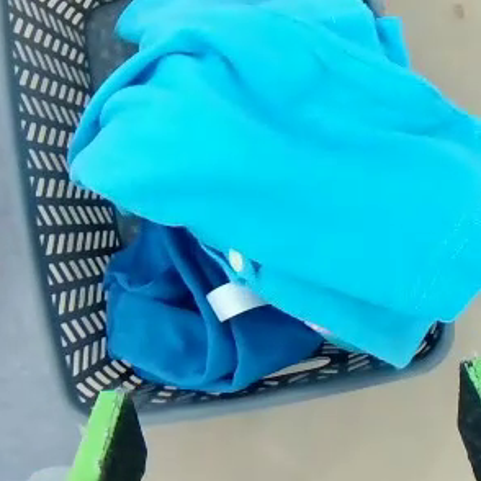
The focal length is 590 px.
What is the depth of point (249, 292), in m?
0.283
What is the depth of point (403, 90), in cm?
26.5
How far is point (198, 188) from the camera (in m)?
0.252
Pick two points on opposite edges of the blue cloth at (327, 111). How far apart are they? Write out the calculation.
Physical span ≈ 14.6 cm
Edges: (227, 272), (386, 18)
Span in pixels = √((386 − 227)² + (272 − 18)²) = 300 px
